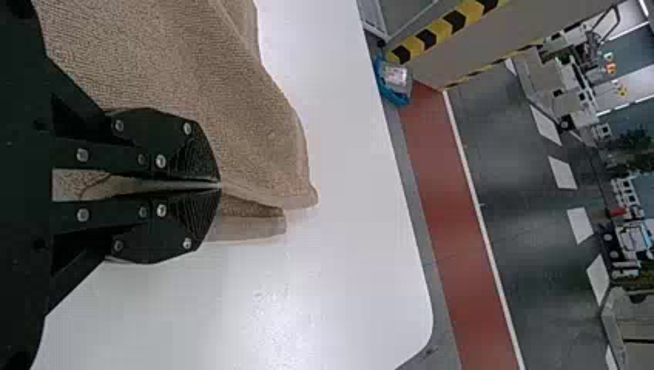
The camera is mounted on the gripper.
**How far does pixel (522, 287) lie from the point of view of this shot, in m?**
roughly 2.96 metres

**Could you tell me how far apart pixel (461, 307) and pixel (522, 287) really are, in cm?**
roughly 124 centimetres

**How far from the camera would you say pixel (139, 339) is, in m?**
roughly 0.18 metres

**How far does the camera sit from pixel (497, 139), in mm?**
roughly 3739 millimetres

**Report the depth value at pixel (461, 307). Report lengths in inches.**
roughly 83 inches

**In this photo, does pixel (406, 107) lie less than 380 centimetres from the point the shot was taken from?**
yep

